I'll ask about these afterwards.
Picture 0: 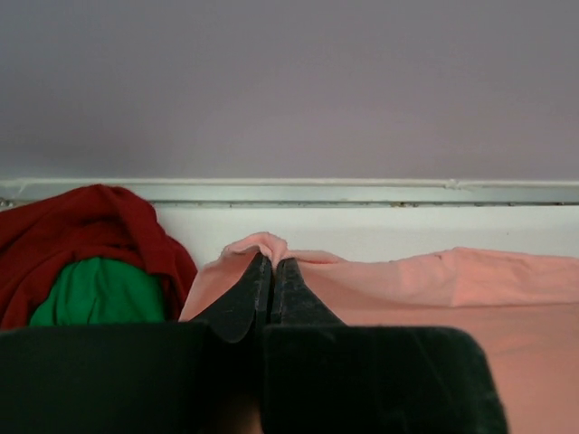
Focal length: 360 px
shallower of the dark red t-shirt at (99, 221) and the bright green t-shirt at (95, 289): the bright green t-shirt
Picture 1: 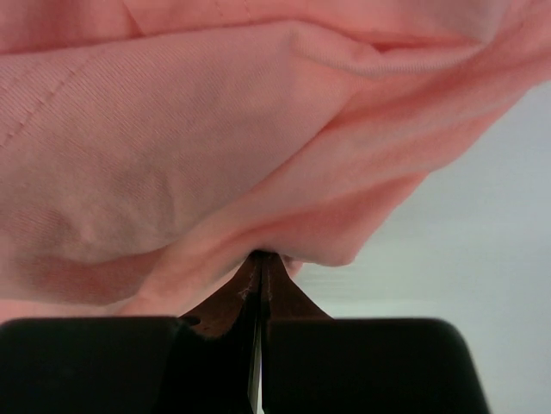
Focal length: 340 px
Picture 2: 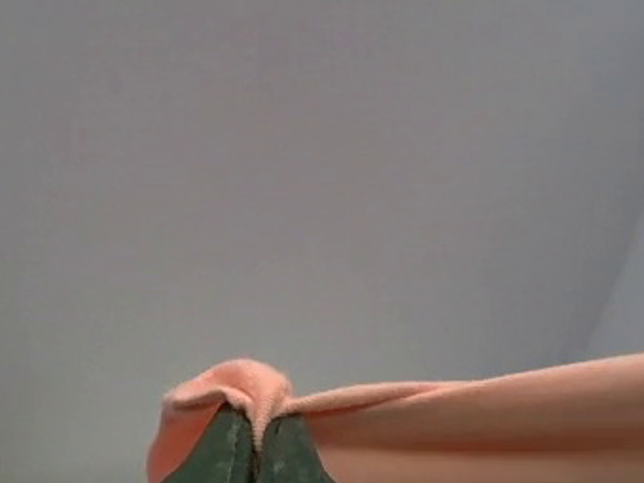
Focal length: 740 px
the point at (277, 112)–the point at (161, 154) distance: 0.135 m
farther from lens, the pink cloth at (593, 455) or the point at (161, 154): the point at (161, 154)
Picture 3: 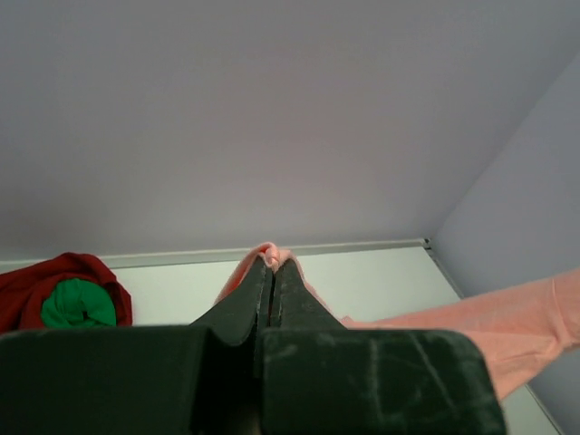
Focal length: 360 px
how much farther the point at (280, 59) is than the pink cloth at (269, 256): 0.422 m
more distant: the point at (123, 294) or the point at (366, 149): the point at (366, 149)
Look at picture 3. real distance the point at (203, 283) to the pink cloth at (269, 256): 0.664 m
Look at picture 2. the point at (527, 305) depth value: 1.161 m
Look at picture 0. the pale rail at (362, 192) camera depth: 0.449 m
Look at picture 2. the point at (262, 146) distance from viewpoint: 0.846 m
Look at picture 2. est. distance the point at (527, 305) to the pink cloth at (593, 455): 1.037 m
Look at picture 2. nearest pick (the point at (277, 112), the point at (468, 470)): the point at (468, 470)
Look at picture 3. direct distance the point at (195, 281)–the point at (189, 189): 0.202 m
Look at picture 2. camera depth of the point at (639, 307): 1.093 m
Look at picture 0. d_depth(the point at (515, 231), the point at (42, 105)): 0.117 m
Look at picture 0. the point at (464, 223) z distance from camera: 0.427 m
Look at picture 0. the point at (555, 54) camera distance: 0.265 m
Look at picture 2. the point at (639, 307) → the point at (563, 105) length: 0.324 m
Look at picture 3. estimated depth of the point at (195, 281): 0.762 m
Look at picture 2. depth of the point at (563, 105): 1.004 m
